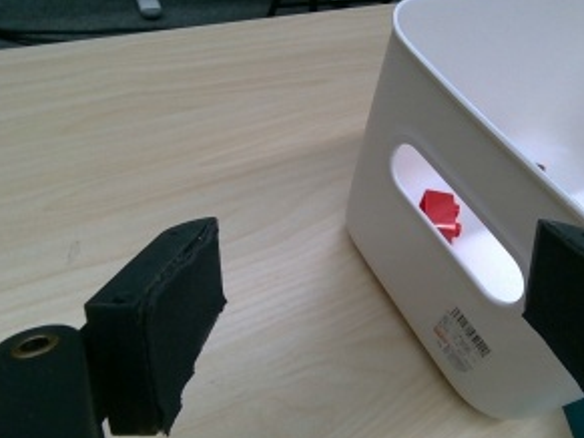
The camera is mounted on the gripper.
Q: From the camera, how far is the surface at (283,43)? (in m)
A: 0.428 m.
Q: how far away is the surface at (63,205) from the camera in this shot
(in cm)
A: Looks like 28.8 cm.
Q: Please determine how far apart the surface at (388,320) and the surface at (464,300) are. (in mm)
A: Estimated: 79 mm.
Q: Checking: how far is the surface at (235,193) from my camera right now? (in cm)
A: About 30.7 cm.
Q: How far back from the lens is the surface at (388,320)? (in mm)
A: Roughly 258 mm.
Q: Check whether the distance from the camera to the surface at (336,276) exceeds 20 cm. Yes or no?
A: Yes
